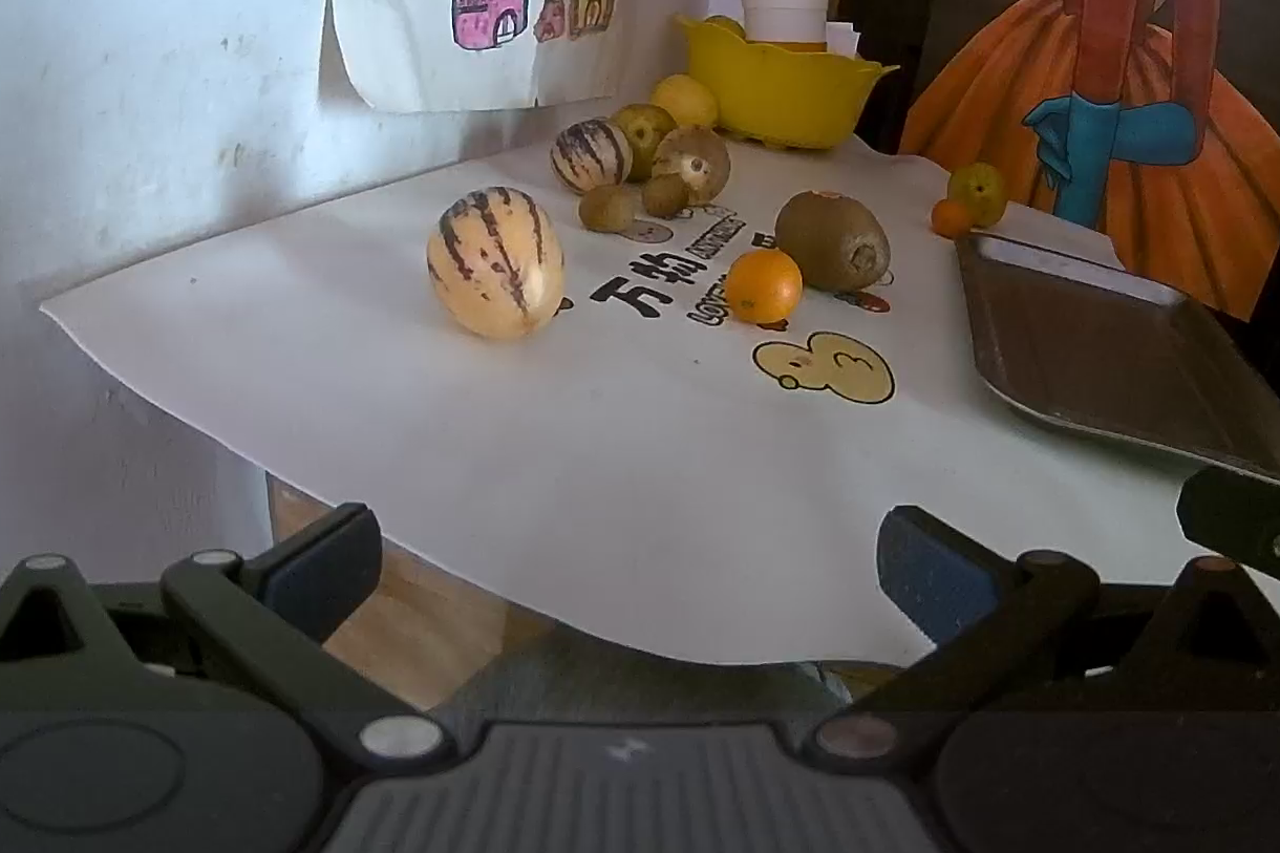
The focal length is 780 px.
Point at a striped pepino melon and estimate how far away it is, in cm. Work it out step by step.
Location: (491, 255)
Endpoints: (470, 194), (522, 335)
Apparent span = sqrt((522 - 470)^2 + (335 - 194)^2) = 150 px
Physical span: about 5.2 cm
Depth = focal length * physical span / apparent span = 780 * 5.2 / 150 = 27.0 cm
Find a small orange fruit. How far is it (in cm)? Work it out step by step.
Location: (765, 283)
Endpoints: (725, 286), (803, 286)
Apparent span = 803 - 725 = 78 px
Physical span: about 3.4 cm
Depth = focal length * physical span / apparent span = 780 * 3.4 / 78 = 34.0 cm
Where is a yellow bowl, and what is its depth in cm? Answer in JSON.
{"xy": [776, 94], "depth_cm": 66.8}
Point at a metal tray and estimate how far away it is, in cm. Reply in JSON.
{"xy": [1096, 349], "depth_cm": 39.9}
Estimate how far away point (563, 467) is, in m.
0.227
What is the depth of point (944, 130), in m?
0.997
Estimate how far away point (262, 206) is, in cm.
34.2
